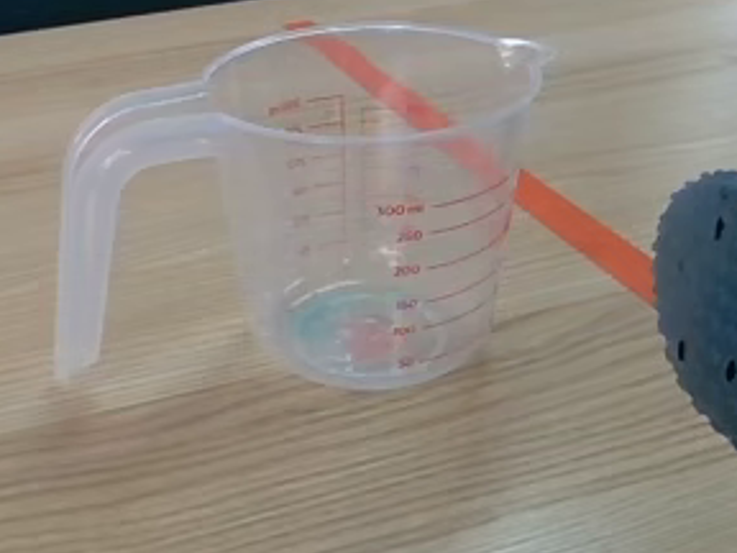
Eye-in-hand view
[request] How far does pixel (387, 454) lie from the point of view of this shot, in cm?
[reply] It's about 27.5 centimeters away.
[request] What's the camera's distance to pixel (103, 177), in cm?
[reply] The camera is 26.4 centimeters from pixel (103, 177).
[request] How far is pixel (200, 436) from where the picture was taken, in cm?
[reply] The depth is 27.8 centimeters.
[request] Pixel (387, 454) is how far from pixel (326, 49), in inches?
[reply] Estimated: 4.9 inches.
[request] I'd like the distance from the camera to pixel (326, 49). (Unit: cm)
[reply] 31.1 centimeters.
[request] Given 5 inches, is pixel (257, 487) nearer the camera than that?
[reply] No
